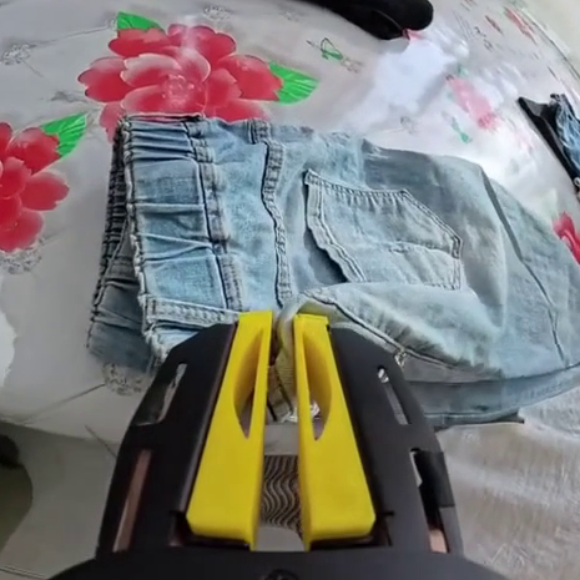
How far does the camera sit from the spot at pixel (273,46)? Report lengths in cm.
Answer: 35.6 cm
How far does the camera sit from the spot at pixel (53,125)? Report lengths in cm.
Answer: 23.2 cm
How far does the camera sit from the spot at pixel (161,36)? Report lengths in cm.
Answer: 29.6 cm
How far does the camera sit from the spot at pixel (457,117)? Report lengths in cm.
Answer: 49.2 cm
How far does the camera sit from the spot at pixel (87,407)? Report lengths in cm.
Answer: 19.6 cm
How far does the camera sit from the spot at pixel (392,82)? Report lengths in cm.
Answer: 43.6 cm
